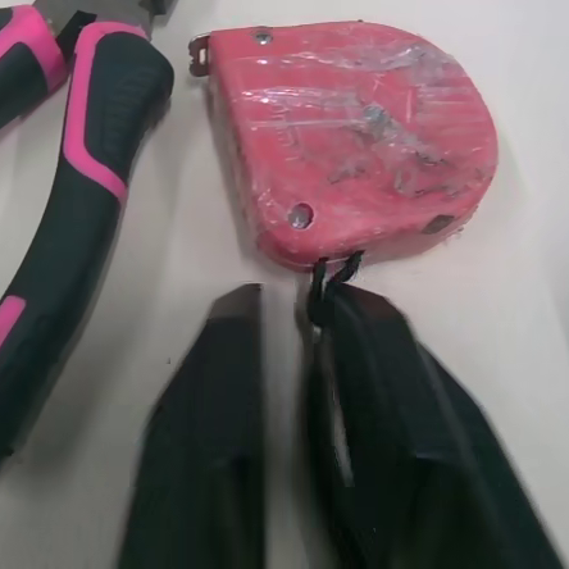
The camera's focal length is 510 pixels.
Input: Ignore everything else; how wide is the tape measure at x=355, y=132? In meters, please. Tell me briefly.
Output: Width-wise, the tape measure at x=355, y=132 comes in at 0.056 m.
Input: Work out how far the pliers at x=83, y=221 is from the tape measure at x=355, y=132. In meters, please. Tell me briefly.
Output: Going straight from the pliers at x=83, y=221 to the tape measure at x=355, y=132 covers 0.056 m.
